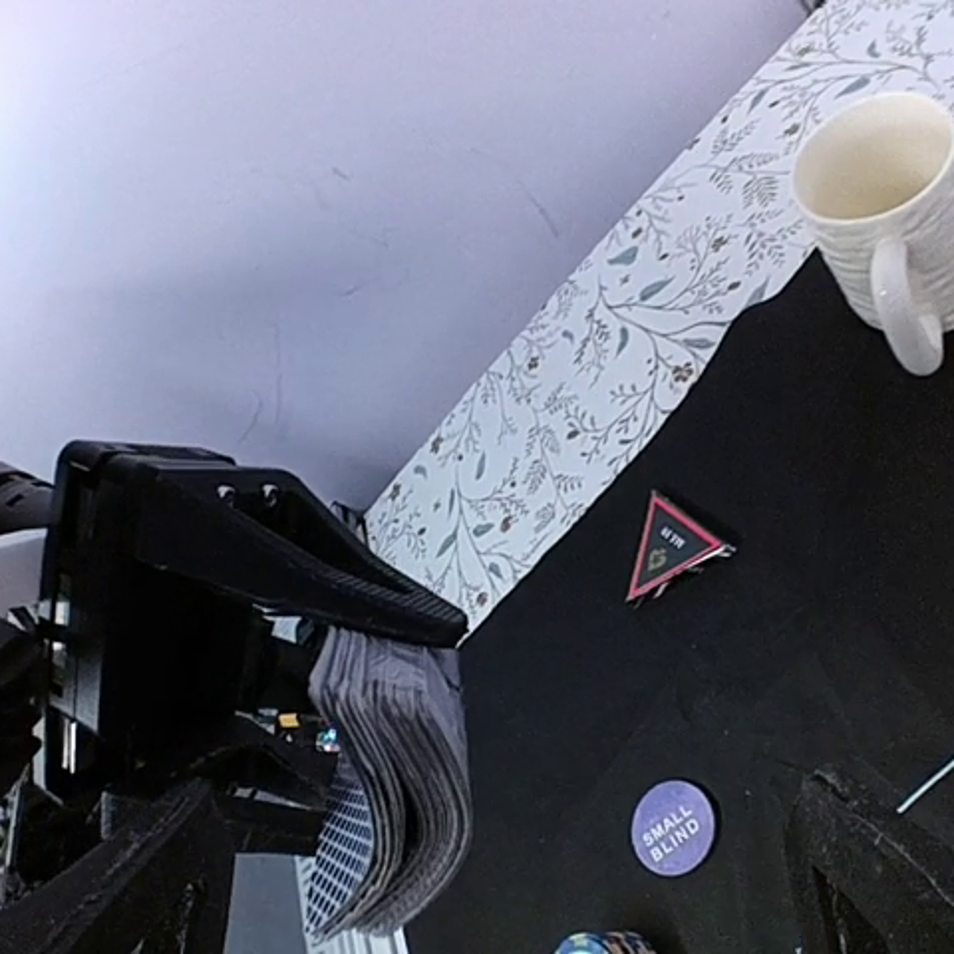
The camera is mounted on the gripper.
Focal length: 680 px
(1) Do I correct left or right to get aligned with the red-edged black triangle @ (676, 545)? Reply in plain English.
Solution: Going by the photo, right.
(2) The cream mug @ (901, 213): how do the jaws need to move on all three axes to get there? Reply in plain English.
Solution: Estimate: 16.6 cm right, 8.5 cm up and 19.5 cm forward.
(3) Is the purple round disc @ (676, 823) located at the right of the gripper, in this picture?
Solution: yes
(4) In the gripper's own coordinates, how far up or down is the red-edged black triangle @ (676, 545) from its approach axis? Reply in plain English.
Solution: The up/down offset of the red-edged black triangle @ (676, 545) from the tool axis, in gripper coordinates, is 9.6 cm down.
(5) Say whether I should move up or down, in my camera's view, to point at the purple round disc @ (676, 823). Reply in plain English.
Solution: Down, in the image.
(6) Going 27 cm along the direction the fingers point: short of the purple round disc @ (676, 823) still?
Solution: no
